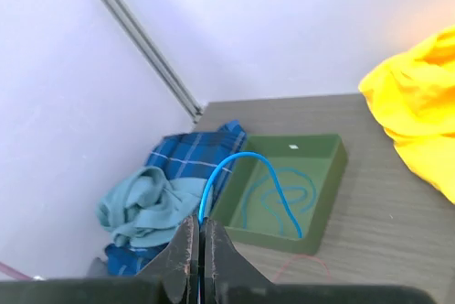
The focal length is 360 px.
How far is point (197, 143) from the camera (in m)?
0.778
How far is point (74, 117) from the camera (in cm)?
75.5
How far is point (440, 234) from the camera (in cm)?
47.5
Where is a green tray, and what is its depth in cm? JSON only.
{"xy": [318, 157], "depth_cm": 65.4}
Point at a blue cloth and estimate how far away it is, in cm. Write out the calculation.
Position in the image: (142, 211)
Edges: (113, 242), (176, 178)
Apparent size = √((176 − 113)² + (242 − 178)²) = 90 px
Actual size ≈ 17.7 cm
Depth = focal length × actual size / apparent size = 360 × 17.7 / 90 = 70.8 cm
